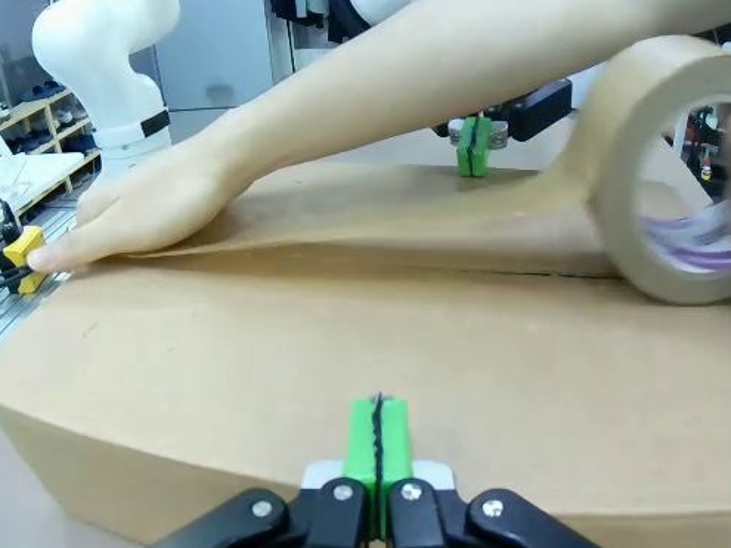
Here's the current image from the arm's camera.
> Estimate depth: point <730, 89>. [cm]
16.2 cm
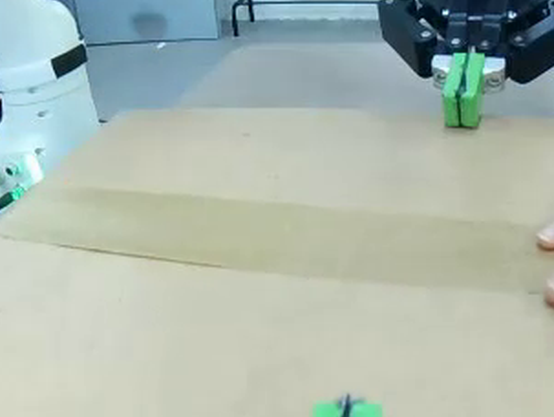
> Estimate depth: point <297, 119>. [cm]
35.7 cm
